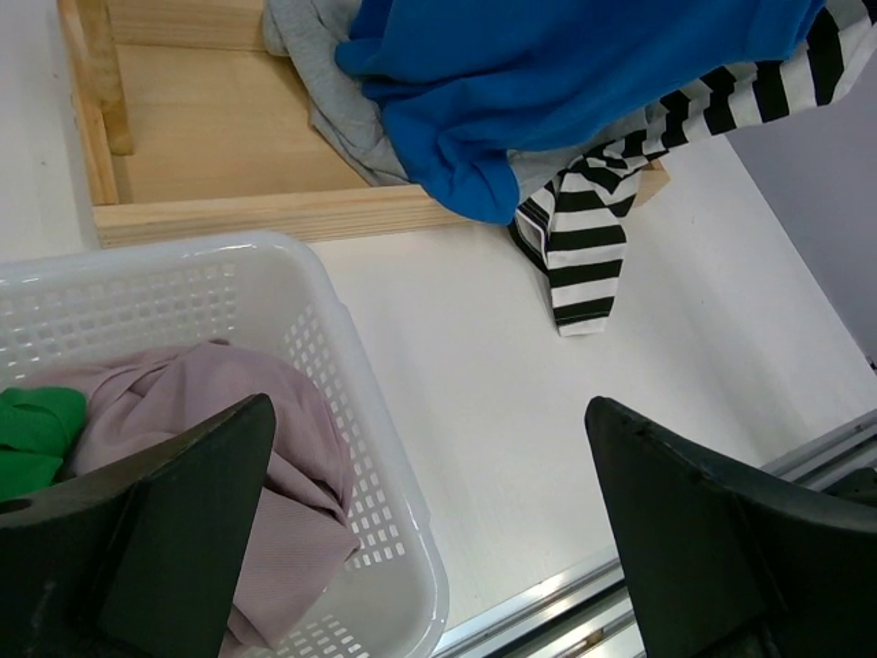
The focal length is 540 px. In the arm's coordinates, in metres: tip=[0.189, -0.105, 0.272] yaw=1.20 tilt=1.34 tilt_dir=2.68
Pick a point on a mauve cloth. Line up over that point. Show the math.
Mauve cloth: pixel (147, 396)
Going straight down, the gripper lands at: (321, 502)
Offset right in the image ≈ -0.103 m
Offset up in the image ≈ 0.051 m
Image right, in the arm's axes = (cos(yaw), sin(yaw)) = (cos(1.20), sin(1.20)) = (0.362, 0.932)
Image up, in the arm's axes = (-sin(yaw), cos(yaw)) = (-0.932, 0.362)
Move = offset right × image right + offset up × image up = -0.103 × (0.362, 0.932) + 0.051 × (-0.932, 0.362) = (-0.085, -0.078) m
New position = tip + move = (0.189, -0.105) + (-0.085, -0.078) = (0.104, -0.183) m
Length of the move = √((-0.085)² + (-0.078)²) = 0.115 m
Lined up to begin with (within 0.02 m)? 0.115 ≥ 0.02, so no
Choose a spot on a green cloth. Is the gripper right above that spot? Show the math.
Green cloth: pixel (41, 418)
Going straight down, the gripper lands at: (321, 502)
Offset right in the image ≈ -0.147 m
Offset up in the image ≈ 0.032 m
Image right, in the arm's axes = (cos(yaw), sin(yaw)) = (cos(1.20), sin(1.20)) = (0.362, 0.932)
Image up, in the arm's axes = (-sin(yaw), cos(yaw)) = (-0.932, 0.362)
Move = offset right × image right + offset up × image up = -0.147 × (0.362, 0.932) + 0.032 × (-0.932, 0.362) = (-0.083, -0.125) m
New position = tip + move = (0.189, -0.105) + (-0.083, -0.125) = (0.106, -0.230) m
Length of the move = √((-0.083)² + (-0.125)²) = 0.150 m
Lined up (within 0.02 m)? 0.150 ≥ 0.02, so no
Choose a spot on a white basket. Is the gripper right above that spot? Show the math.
White basket: pixel (256, 291)
Going straight down, the gripper lands at: (321, 502)
Offset right in the image ≈ -0.055 m
Offset up in the image ≈ 0.133 m
Image right, in the arm's axes = (cos(yaw), sin(yaw)) = (cos(1.20), sin(1.20)) = (0.362, 0.932)
Image up, in the arm's axes = (-sin(yaw), cos(yaw)) = (-0.932, 0.362)
Move = offset right × image right + offset up × image up = -0.055 × (0.362, 0.932) + 0.133 × (-0.932, 0.362) = (-0.144, -0.003) m
New position = tip + move = (0.189, -0.105) + (-0.144, -0.003) = (0.045, -0.108) m
Length of the move = √((-0.144)² + (-0.003)²) = 0.144 m
Lined up (within 0.02 m)? 0.144 ≥ 0.02, so no
